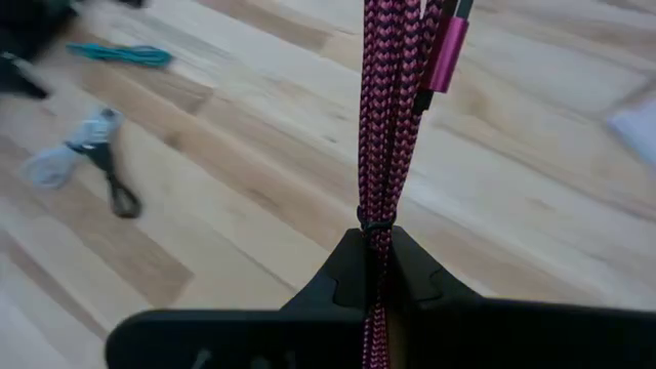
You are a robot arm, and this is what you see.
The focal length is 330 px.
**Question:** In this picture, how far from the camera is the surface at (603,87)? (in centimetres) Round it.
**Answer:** About 30 cm

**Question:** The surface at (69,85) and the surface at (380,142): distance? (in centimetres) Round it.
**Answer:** About 51 cm

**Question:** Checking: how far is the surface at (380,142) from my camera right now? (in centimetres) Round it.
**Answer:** About 8 cm

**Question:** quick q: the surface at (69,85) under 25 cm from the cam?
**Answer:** No

